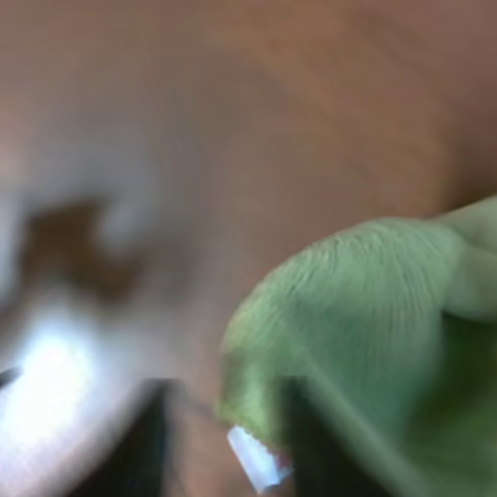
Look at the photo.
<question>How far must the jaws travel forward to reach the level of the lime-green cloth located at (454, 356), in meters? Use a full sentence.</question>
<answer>The approach depth from the fingertips to the lime-green cloth located at (454, 356) is about 0.174 meters.</answer>
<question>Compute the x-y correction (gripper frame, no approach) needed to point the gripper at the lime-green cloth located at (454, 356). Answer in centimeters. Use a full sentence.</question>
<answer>The alignment correction needed for the lime-green cloth located at (454, 356) in the gripper's own frame is 15.7 centimeters right and 12.3 centimeters down.</answer>
